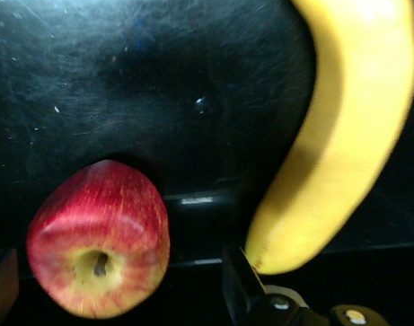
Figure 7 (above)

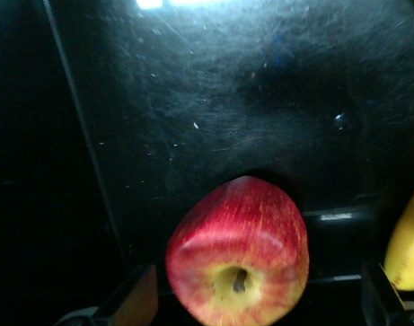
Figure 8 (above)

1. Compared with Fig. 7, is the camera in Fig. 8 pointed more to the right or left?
left
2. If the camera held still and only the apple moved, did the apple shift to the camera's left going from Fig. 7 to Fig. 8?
no
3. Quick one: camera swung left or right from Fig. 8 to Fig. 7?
right
